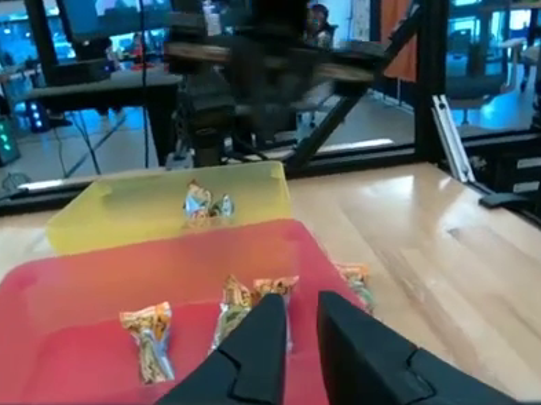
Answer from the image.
1. What lateral offset do the fingertips have to make up to be aligned with the red tray at <19, 321>?
20.5 cm to the left
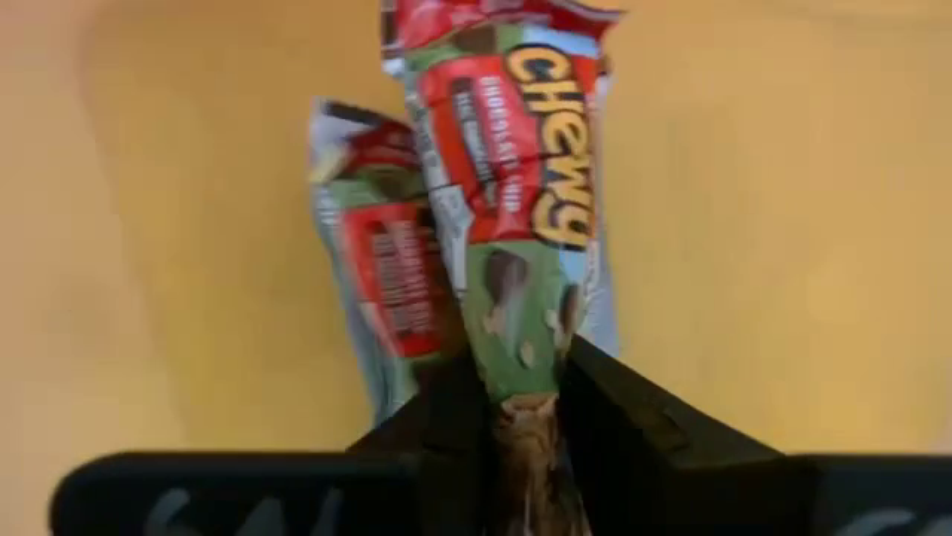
2. What lateral offset do the fingertips have to make up to be aligned with the red-and-green granola bar at <512, 164>?
0.5 cm to the left
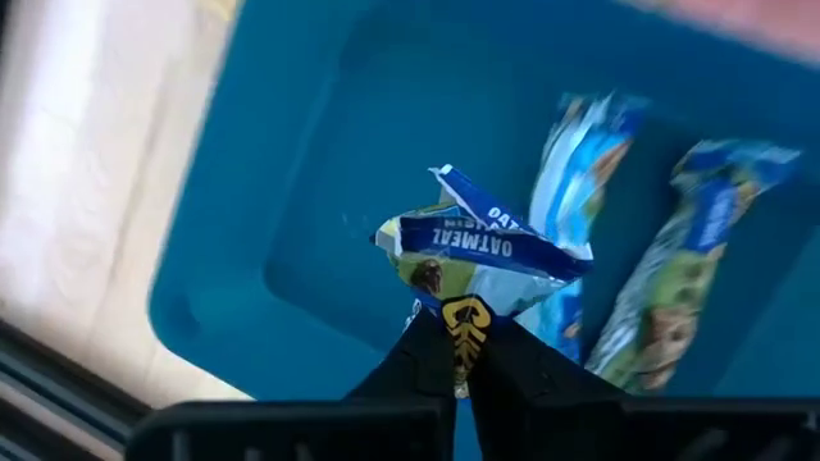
3. What lateral offset do the fingertips have to make up to be aligned with the blue-and-white granola bar at <481, 243>?
0.5 cm to the right
